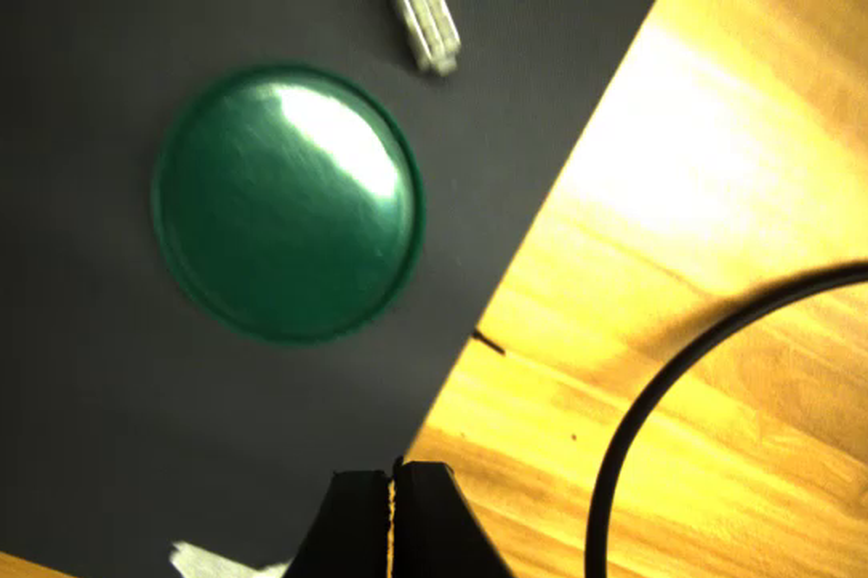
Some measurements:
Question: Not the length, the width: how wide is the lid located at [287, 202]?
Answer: roughly 8.0 centimetres

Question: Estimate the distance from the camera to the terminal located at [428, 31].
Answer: Approximately 26.7 centimetres.

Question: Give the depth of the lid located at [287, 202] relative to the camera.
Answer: I'd estimate 28.7 centimetres.

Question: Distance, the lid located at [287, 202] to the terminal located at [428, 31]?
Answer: The distance is about 6.2 centimetres.

